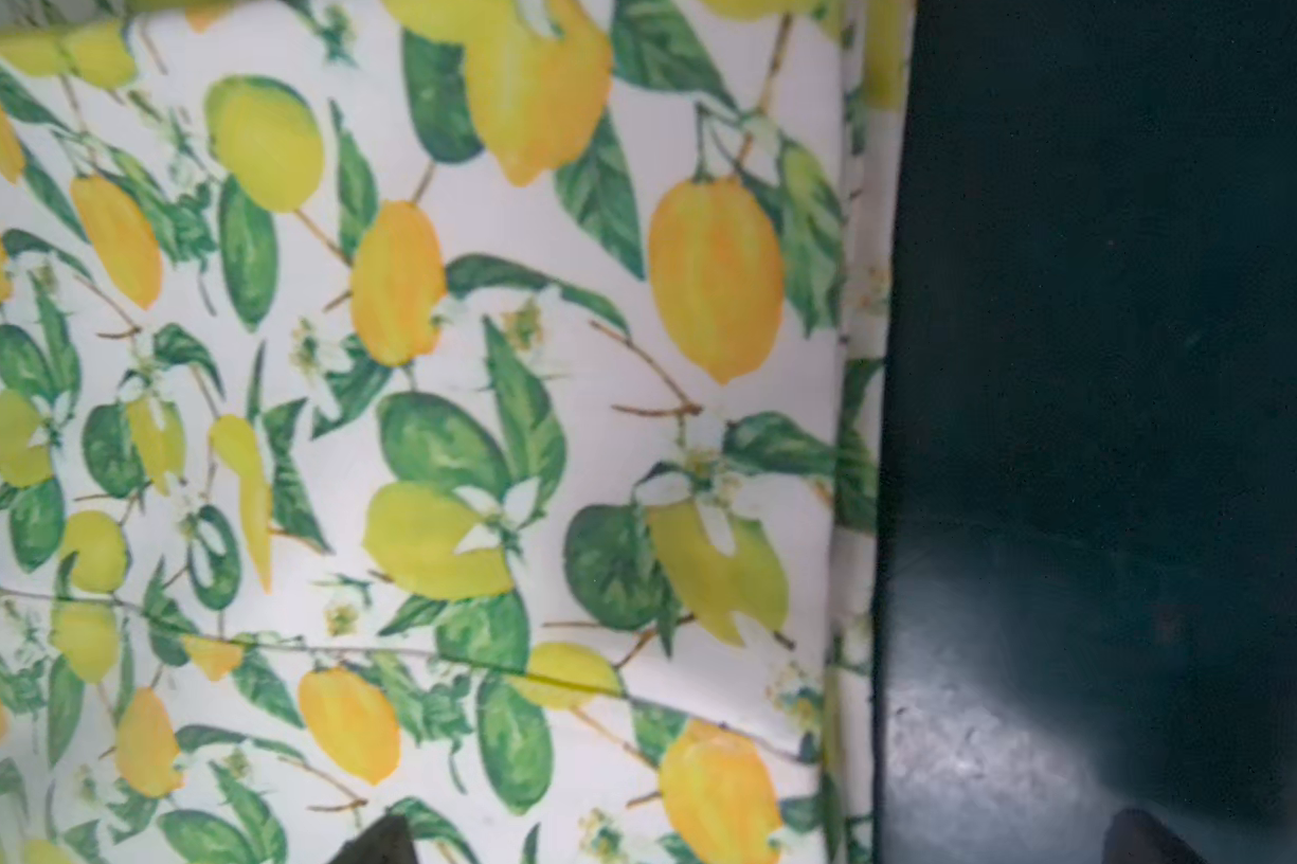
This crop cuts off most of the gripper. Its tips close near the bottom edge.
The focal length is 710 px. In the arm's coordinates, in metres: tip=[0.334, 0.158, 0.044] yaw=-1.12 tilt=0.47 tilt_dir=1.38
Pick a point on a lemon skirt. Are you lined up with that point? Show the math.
Lemon skirt: at (300, 233)
Spot straight below the gripper: (786, 770)
Gap right in the picture ~ -0.089 m
Gap up in the picture ~ 0.078 m
Picture right, in the arm's axes = (cos(yaw), sin(yaw)) = (cos(-1.12), sin(-1.12)) = (0.436, -0.900)
Picture up, in the arm's axes = (-sin(yaw), cos(yaw)) = (0.900, 0.436)
Move = gap right * picture right + gap up * picture up = -0.089 * (0.436, -0.900) + 0.078 * (0.900, 0.436) = (0.031, 0.114) m
Goal = tip + move = (0.334, 0.158) + (0.031, 0.114) = (0.365, 0.272) m
Distance to move = sqrt(0.031**2 + 0.114**2) = 0.118 m
Lined up (within 0.02 m)? 0.118 >= 0.02, so no
